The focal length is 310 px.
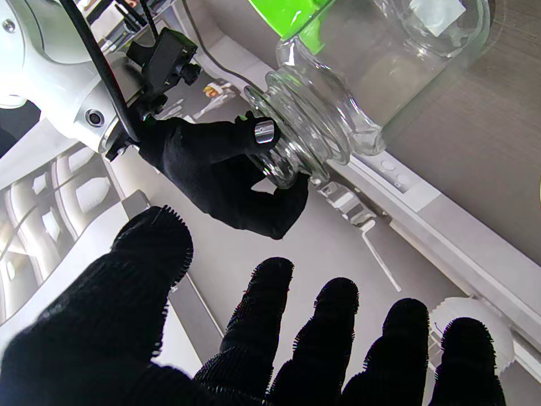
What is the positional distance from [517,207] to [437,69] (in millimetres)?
244

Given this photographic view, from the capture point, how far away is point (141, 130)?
0.256m

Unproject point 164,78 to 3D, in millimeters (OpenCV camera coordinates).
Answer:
(-81, -96, 248)

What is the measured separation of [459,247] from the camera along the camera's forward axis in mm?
451

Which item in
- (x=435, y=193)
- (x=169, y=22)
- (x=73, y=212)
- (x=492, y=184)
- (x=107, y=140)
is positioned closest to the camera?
(x=107, y=140)

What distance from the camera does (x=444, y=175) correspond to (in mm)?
453

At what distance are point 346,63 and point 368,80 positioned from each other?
0.020 m

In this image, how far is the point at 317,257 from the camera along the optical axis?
0.533 metres

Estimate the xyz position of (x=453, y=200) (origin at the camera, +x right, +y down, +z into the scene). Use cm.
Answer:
(30.2, -0.4, 48.8)

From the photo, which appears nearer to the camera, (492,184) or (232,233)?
(492,184)

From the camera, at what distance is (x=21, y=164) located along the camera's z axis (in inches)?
40.26

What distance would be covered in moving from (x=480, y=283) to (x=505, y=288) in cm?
3.0

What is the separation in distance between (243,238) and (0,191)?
884 millimetres

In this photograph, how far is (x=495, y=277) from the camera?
414 millimetres

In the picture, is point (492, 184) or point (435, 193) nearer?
point (492, 184)

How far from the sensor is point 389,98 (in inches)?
8.41

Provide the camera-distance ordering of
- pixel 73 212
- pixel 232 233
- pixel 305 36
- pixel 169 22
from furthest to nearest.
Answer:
pixel 169 22
pixel 73 212
pixel 232 233
pixel 305 36

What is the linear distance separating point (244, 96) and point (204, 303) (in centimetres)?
50.8

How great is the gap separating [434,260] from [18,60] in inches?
20.36

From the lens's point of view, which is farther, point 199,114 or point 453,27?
point 199,114

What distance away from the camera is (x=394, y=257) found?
0.483 m

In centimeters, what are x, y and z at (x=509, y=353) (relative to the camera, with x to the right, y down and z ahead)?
(31.0, 19.4, 36.8)

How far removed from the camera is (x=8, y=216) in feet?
3.055
